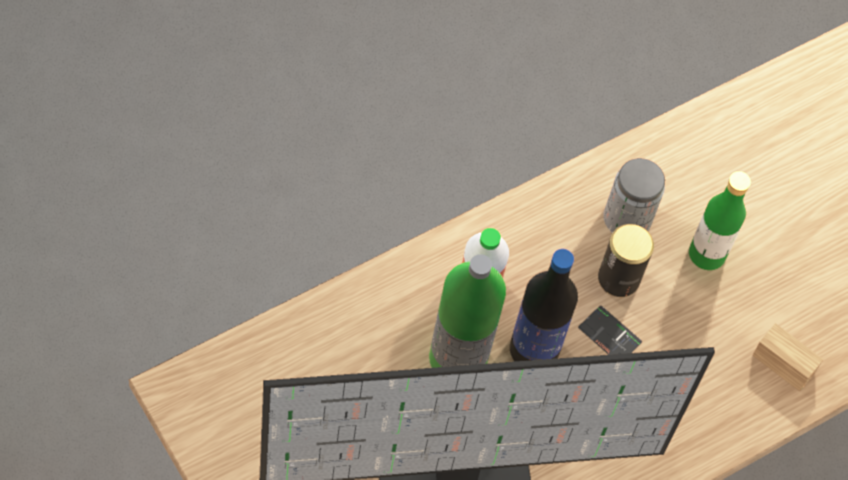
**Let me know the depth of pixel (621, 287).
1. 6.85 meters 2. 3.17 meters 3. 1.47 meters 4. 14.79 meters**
2.

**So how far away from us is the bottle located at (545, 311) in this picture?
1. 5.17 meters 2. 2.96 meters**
2.

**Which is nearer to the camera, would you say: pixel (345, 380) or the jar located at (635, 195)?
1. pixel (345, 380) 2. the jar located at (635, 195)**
1.

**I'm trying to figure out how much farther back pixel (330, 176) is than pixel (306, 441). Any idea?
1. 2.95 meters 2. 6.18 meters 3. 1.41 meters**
3.

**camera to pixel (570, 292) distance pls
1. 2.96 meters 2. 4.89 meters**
1.

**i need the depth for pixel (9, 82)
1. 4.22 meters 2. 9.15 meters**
1.

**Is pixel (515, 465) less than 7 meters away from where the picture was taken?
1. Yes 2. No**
1.

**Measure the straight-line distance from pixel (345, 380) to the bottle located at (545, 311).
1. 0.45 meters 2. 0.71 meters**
1.

